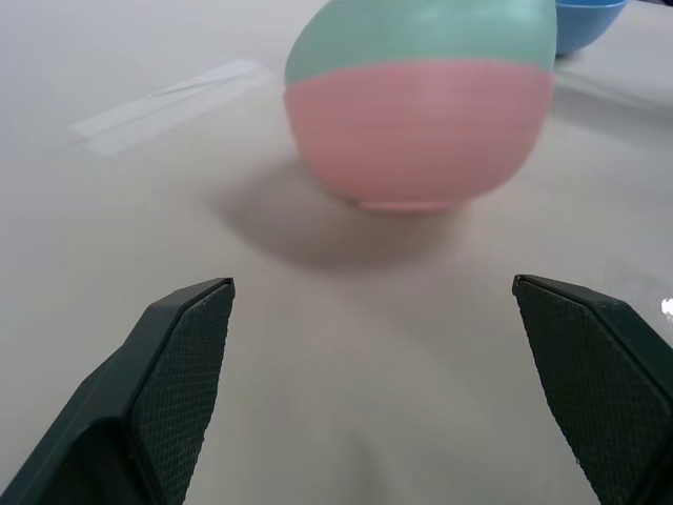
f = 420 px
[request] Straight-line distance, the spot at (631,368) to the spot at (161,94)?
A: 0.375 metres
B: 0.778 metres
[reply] A
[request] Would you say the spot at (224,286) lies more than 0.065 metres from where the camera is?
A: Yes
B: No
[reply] A
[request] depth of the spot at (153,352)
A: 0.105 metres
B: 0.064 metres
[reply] B
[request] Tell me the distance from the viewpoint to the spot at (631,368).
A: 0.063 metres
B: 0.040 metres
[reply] A
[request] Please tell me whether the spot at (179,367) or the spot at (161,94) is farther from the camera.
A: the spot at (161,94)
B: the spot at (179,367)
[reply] A
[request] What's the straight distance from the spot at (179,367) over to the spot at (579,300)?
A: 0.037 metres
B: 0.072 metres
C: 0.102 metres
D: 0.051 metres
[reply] B
